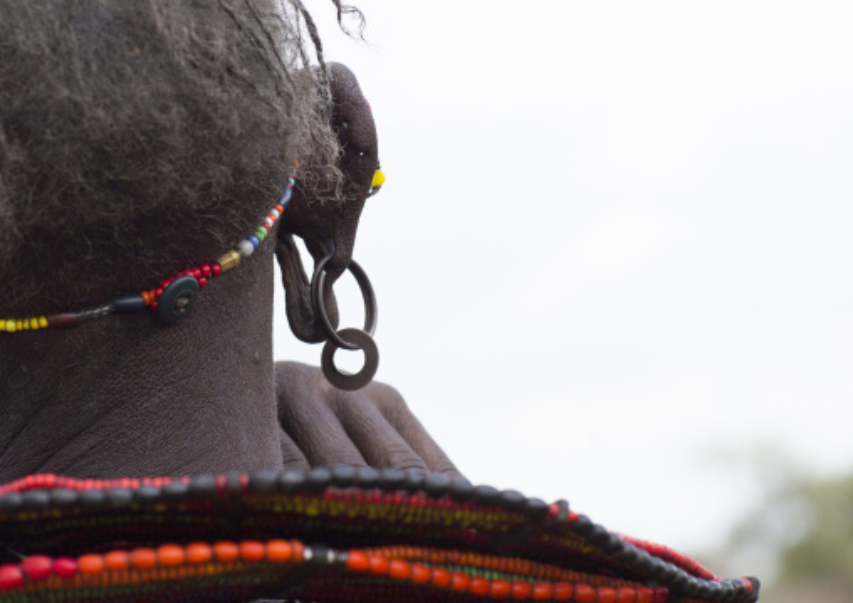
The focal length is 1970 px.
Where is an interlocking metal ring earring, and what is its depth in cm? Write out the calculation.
Position in the image: (346, 335)
Opposite edges: (333, 249), (356, 388)
Apparent size = √((356 − 333)² + (388 − 249)²) = 141 px
True size ≈ 4.5 cm
Depth = focal length × true size ÷ apparent size = 1970 × 4.5 ÷ 141 = 62.9 cm
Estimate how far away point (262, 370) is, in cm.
59.1
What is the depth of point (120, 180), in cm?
52.6
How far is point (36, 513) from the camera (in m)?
0.459
